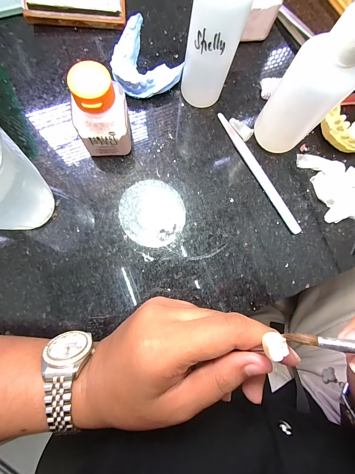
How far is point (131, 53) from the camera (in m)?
0.224
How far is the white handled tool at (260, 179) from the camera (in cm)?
23.7
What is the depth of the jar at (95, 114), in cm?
19.6
